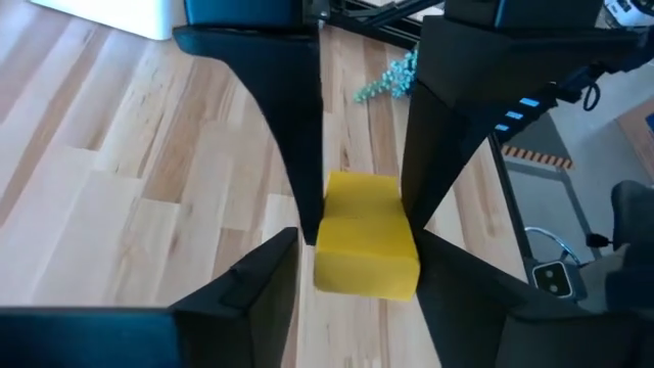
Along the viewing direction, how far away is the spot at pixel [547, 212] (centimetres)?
approximately 191.9 centimetres

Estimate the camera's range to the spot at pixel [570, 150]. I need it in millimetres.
approximately 2354 millimetres

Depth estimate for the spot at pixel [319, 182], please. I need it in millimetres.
approximately 101 millimetres

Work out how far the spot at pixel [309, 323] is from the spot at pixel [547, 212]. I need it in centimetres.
approximately 205.0 centimetres

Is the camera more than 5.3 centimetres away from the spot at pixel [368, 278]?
yes

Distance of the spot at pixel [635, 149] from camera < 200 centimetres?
no

